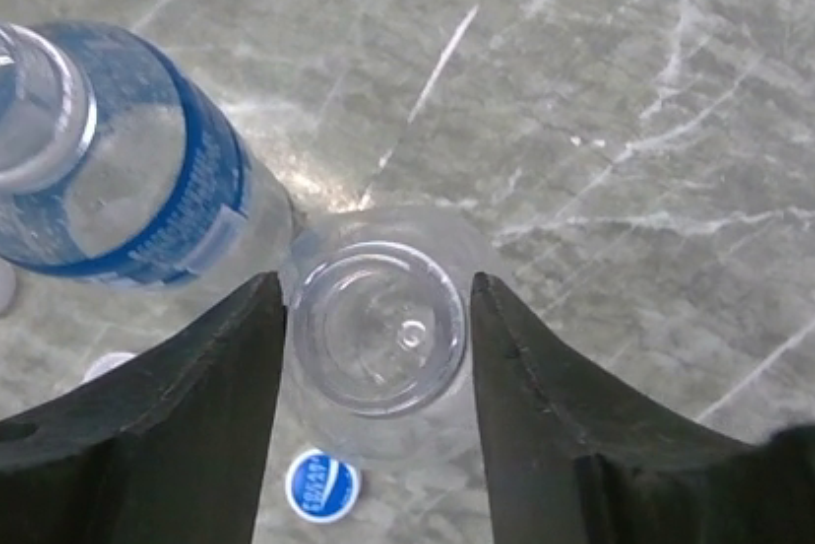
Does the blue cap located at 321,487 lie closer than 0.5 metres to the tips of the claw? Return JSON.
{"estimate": true}
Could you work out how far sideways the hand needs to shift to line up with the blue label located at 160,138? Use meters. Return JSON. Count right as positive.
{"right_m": -0.049}
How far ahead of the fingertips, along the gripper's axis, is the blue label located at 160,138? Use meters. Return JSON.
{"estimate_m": 0.040}
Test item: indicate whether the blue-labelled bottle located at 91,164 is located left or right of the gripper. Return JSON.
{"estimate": "left"}
